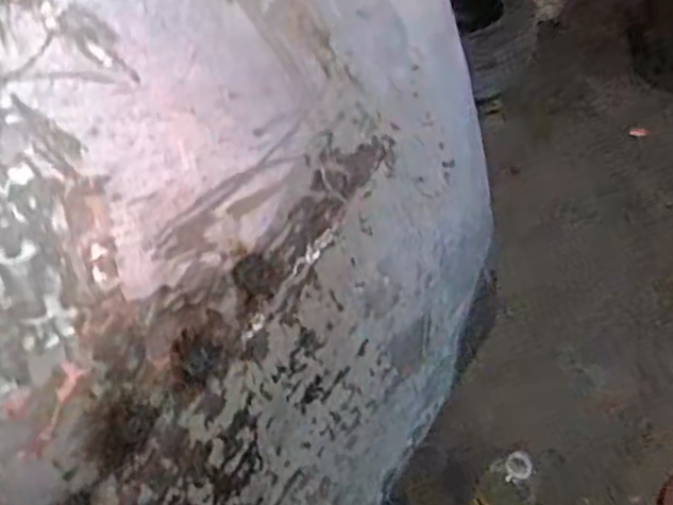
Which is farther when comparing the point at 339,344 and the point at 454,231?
the point at 454,231

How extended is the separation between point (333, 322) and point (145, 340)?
224 mm

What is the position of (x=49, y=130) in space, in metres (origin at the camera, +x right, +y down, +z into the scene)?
(-0.210, -0.089, 0.534)

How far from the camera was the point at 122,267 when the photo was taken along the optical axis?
1.838 ft

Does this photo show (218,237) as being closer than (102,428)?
No

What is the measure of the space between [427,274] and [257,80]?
0.328 m

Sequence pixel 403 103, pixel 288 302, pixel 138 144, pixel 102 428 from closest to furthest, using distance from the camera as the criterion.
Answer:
1. pixel 102 428
2. pixel 138 144
3. pixel 288 302
4. pixel 403 103

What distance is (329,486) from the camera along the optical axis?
729mm

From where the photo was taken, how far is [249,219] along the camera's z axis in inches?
25.77

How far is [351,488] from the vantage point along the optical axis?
76.2 centimetres

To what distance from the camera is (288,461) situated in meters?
0.677

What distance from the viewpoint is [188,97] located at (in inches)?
24.73

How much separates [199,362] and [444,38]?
1.760ft

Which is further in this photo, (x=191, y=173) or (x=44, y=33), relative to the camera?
(x=191, y=173)

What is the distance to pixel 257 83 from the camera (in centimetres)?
68.1

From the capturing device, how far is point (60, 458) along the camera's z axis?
1.669 feet

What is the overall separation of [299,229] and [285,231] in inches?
0.71

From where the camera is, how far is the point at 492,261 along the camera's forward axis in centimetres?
101.3

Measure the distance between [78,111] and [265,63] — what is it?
8.07 inches

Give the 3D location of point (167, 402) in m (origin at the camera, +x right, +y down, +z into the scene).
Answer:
(-0.139, 0.124, 0.575)

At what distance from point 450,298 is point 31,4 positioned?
0.581 meters

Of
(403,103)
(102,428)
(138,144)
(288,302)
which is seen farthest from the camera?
(403,103)

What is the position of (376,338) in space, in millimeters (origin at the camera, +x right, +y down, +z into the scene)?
(47, 99, 790)
